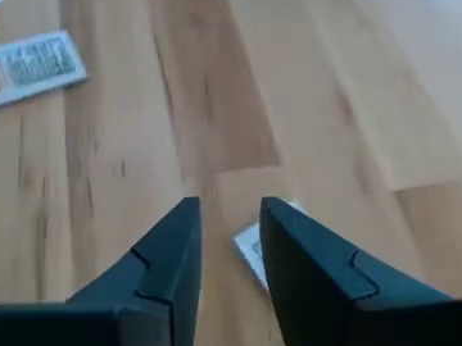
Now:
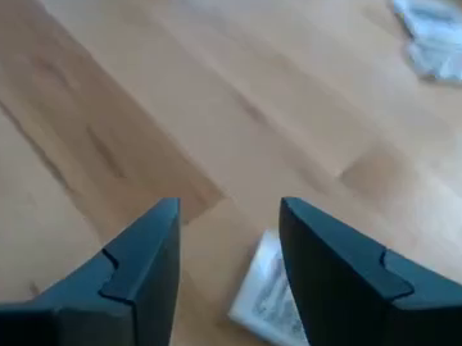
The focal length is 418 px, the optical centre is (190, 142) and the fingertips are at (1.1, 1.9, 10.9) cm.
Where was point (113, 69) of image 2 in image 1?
[248, 38]
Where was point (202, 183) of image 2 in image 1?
[267, 146]
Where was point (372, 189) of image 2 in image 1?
[425, 221]
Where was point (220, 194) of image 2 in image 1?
[277, 159]
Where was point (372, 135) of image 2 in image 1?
[460, 173]
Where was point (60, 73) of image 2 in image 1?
[206, 28]
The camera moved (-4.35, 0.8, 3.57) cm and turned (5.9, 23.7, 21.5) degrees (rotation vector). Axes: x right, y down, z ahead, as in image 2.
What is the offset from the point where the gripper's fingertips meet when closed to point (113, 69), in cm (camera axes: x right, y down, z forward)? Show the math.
In image 1: (248, 38)
Lens distortion: small
With the camera's turn undone = (248, 38) rotated by (-5.9, -23.7, -21.5) degrees = (40, 97)
Shift in x = 40 − 113 = -73 px
Pixels from centre = 40 − 190 = -150 px
Depth = (focal length × move right − pixels from centre × move ahead) ÷ shift = (418 × (-4.35) − (-150) × 3.57) ÷ (-73) = (-1818.3 − (-535.5)) ÷ (-73) = -1282.8 ÷ (-73) = 17.6 cm
Right of the camera = (x − centre x) × depth ÷ focal length = (113 − 190) × 17.6 ÷ 418 = -3.2 cm
Down from the camera = (y − centre y) × depth ÷ focal length = (69 − 142) × 17.6 ÷ 418 = -3.1 cm
Offset = (right, down, depth) − fingertips = (-3.2, -3.1, 17.6) − (1.1, 1.9, 10.9) = (-4.3, -5.0, 6.7) cm
Between the fingers? no
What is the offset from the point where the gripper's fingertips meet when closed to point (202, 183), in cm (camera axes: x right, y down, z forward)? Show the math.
In image 1: (267, 146)
Lens distortion: small
With the camera's turn undone = (267, 146) rotated by (-5.9, -23.7, -21.5) degrees = (100, 193)
Shift in x = 100 − 202 = -102 px
Pixels from centre = 100 − 190 = -90 px
Depth = (focal length × move right − pixels from centre × move ahead) ÷ shift = (418 × (-4.35) − (-90) × 3.57) ÷ (-102) = (-1818.3 − (-321.3)) ÷ (-102) = -1497 ÷ (-102) = 14.7 cm
Right of the camera = (x − centre x) × depth ÷ focal length = (202 − 190) × 14.7 ÷ 418 = 0.4 cm
Down from the camera = (y − centre y) × depth ÷ focal length = (183 − 142) × 14.7 ÷ 418 = 1.4 cm
Offset = (right, down, depth) − fingertips = (0.4, 1.4, 14.7) − (1.1, 1.9, 10.9) = (-0.7, -0.5, 3.8) cm
Between the fingers? no
